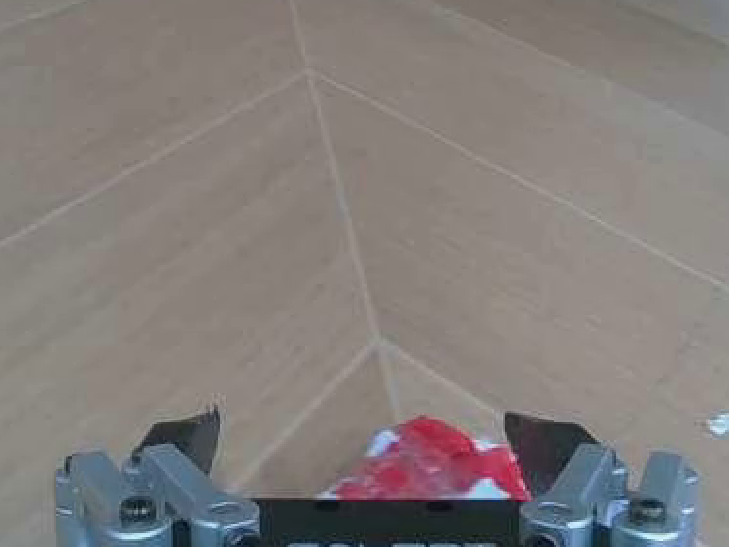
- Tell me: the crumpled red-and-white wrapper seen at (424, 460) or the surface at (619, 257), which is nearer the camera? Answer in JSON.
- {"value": "crumpled red-and-white wrapper seen at (424, 460)"}
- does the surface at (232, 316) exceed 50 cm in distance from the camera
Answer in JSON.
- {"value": false}
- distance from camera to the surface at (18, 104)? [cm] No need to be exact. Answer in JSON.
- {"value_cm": 36}
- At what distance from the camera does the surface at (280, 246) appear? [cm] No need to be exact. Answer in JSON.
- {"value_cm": 33}
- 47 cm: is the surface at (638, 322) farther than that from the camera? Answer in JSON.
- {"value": false}
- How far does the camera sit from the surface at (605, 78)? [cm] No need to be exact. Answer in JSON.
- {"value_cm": 49}
